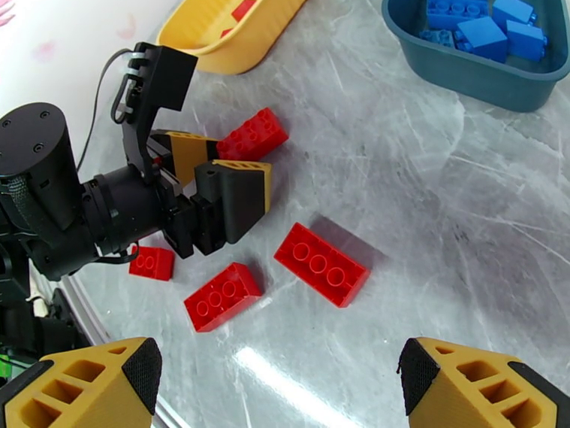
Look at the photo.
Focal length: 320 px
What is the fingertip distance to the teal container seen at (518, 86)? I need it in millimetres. 215 millimetres.
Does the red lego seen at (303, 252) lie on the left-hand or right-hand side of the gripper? Right.
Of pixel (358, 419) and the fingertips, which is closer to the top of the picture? The fingertips.
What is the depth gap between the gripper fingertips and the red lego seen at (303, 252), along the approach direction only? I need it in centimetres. 12.9 centimetres.
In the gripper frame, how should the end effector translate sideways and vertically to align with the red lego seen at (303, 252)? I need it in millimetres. 17 millimetres right, then 53 millimetres down.
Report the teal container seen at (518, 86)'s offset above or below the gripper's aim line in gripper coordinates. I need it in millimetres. 84 millimetres up.
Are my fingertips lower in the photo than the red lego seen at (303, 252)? Yes.
